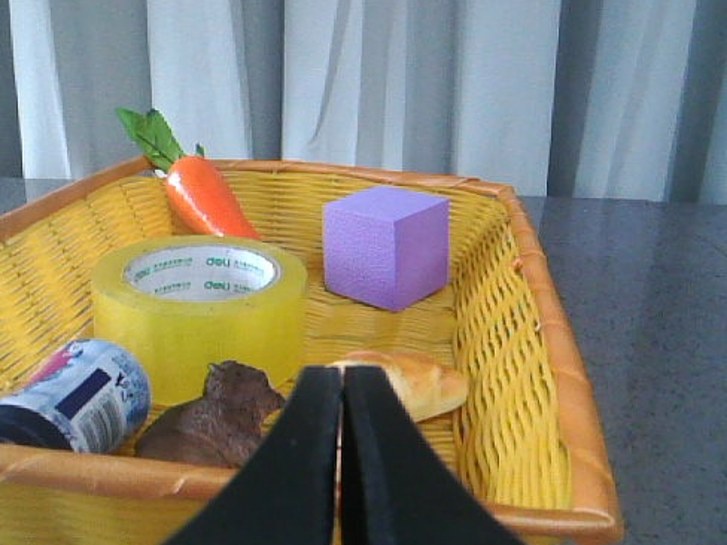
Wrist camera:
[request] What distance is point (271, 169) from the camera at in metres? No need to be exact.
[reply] 0.56 m
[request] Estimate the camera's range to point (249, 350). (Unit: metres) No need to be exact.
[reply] 0.35 m
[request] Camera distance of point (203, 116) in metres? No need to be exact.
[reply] 0.73 m
